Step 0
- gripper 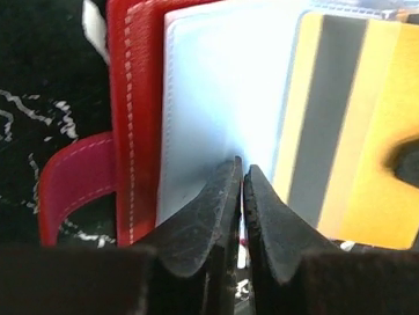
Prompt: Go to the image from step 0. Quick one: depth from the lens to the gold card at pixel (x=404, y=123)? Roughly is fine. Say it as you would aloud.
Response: five inches

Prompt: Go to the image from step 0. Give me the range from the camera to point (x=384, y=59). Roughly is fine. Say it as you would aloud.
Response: five inches

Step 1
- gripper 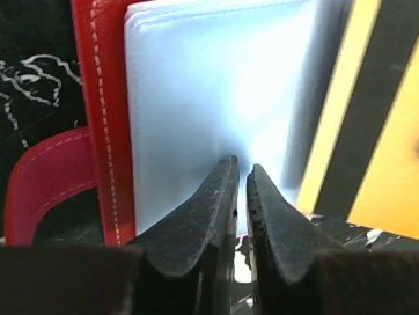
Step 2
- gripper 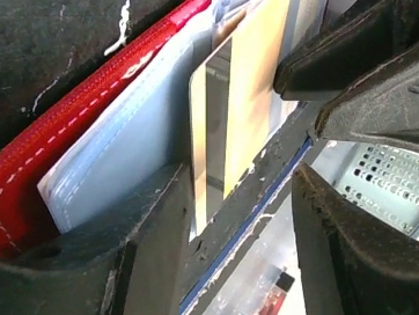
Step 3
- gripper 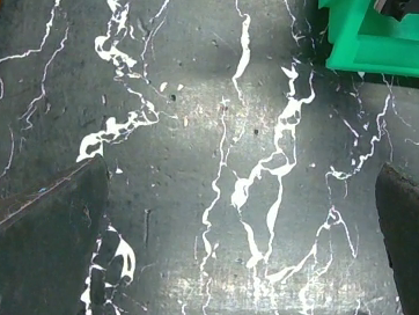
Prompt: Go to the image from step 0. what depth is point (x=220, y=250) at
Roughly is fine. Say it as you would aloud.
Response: three inches

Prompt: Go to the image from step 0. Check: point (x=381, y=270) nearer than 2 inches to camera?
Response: yes

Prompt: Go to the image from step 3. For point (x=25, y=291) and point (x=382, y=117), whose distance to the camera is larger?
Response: point (x=382, y=117)

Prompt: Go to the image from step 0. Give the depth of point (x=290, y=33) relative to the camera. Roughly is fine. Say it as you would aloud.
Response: five inches

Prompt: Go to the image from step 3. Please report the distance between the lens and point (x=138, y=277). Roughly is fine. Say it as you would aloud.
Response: twelve inches

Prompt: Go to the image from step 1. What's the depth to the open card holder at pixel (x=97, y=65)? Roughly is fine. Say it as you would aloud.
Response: four inches

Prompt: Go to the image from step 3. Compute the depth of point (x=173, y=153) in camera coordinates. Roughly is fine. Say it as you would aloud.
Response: thirteen inches

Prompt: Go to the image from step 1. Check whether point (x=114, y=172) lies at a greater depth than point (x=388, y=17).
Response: yes

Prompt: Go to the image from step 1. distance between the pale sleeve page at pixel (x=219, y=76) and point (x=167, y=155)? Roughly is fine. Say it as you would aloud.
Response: one inch

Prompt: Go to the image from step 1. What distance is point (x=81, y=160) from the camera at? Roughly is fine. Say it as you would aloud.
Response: five inches

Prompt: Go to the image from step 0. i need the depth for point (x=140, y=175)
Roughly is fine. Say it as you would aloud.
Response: five inches

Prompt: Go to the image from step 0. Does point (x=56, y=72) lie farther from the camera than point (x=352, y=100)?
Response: no

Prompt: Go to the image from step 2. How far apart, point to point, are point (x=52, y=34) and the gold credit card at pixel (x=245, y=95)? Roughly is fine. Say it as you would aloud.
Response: three inches

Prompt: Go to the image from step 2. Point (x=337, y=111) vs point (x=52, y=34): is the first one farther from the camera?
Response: yes

